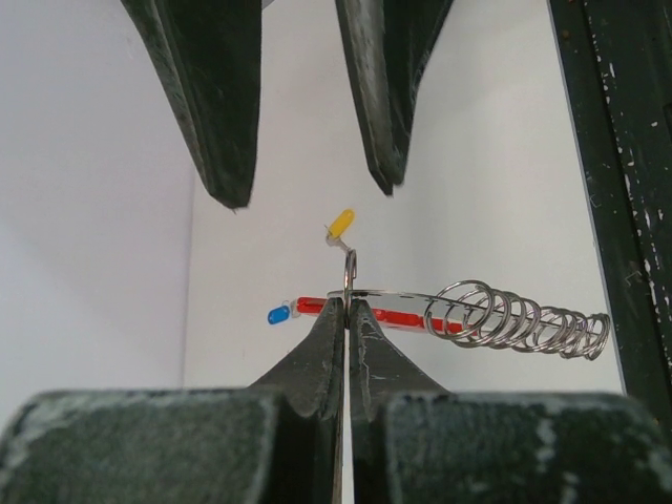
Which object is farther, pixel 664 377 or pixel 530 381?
pixel 530 381

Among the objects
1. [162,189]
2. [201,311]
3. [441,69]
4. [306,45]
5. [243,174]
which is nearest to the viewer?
[243,174]

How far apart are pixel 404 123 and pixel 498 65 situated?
48.6 centimetres

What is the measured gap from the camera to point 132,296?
2.620ft

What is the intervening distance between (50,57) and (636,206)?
898mm

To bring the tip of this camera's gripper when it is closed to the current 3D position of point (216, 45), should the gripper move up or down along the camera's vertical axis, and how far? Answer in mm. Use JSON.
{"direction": "up", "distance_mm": 68}

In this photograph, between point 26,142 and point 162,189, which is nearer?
point 26,142

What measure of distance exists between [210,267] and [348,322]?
747mm

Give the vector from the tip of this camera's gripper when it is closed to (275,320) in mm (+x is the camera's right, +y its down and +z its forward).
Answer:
(-95, 86, 536)

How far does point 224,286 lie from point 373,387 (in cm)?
74.8

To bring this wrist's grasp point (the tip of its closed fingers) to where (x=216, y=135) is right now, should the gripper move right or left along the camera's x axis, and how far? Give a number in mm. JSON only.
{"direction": "left", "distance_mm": 32}

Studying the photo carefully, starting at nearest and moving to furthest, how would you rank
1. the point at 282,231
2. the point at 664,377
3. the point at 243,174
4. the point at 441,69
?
the point at 243,174 → the point at 664,377 → the point at 441,69 → the point at 282,231

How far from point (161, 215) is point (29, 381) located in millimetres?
349

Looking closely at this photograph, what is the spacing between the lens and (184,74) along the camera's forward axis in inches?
3.95

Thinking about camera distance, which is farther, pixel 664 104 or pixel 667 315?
pixel 664 104

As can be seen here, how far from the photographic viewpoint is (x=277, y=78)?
2.631ft

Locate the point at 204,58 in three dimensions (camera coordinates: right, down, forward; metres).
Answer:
(-0.030, -0.045, 0.105)

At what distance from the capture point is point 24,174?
0.71 metres

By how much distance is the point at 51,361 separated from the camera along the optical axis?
68.8cm

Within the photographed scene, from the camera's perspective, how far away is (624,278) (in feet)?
1.28

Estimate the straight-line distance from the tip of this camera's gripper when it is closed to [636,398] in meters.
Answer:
0.35

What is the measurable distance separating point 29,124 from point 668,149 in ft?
2.84

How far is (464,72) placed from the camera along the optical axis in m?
0.54

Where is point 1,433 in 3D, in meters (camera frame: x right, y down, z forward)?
(-0.456, 0.247, 0.626)

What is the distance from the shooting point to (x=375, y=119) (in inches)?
3.65

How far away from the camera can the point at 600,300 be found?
0.40 meters

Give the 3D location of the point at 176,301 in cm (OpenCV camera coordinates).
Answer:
(-29.8, 9.4, 85.8)
